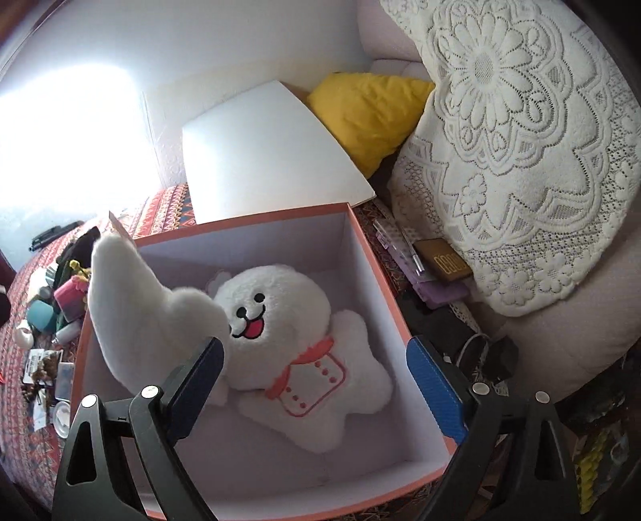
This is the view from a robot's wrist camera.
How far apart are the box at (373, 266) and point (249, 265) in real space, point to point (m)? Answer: approx. 0.175m
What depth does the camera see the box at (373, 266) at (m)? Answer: approx. 0.251m
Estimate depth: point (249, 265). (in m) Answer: approx. 0.337m
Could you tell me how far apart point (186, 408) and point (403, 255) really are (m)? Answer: approx. 0.378m
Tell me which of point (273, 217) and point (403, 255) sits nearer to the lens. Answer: point (273, 217)
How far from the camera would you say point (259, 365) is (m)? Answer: approx. 0.210m
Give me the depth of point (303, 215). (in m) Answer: approx. 0.304m
